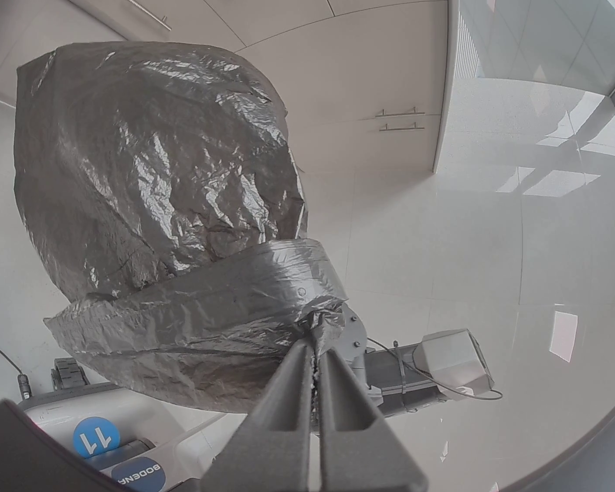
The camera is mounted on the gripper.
The actual distance between the spot at pixel (x=341, y=146) and the spot at pixel (x=346, y=258) is close to 502 millimetres.
Of the spot at pixel (x=388, y=330) and the spot at pixel (x=371, y=90), the one with the larger depth is the spot at pixel (x=388, y=330).
Along the camera's viewing axis, the spot at pixel (x=329, y=193) is 1118 millimetres out.
The spot at pixel (x=510, y=188) is at a depth of 735 millimetres.
Between the spot at pixel (x=341, y=146) and the spot at pixel (x=346, y=258), the greater distance from the camera belongs to the spot at pixel (x=346, y=258).
The range from the camera to the spot at pixel (x=470, y=130) is 815 millimetres.
The direct distance between the spot at pixel (x=470, y=130) and the spot at pixel (x=329, y=193) works out to 761 millimetres.
